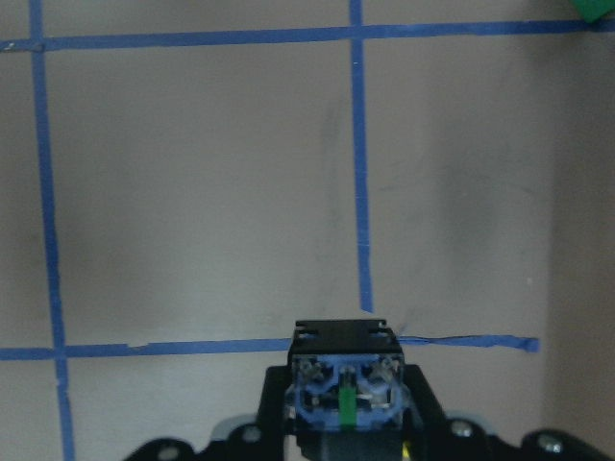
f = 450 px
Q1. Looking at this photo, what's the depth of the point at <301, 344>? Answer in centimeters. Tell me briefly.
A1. The point at <301, 344> lies at roughly 14.3 centimeters from the camera.

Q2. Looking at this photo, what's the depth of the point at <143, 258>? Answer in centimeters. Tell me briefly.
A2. The point at <143, 258> lies at roughly 34.6 centimeters from the camera.

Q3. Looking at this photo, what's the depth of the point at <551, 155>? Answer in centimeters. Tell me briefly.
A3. The point at <551, 155> lies at roughly 34.2 centimeters from the camera.

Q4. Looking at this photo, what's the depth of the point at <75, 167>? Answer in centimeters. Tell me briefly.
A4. The point at <75, 167> lies at roughly 34.0 centimeters from the camera.

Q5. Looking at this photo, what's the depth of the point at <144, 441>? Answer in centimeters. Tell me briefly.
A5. The point at <144, 441> lies at roughly 35.6 centimeters from the camera.

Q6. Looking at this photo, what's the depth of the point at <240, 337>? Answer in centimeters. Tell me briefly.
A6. The point at <240, 337> lies at roughly 35.1 centimeters from the camera.

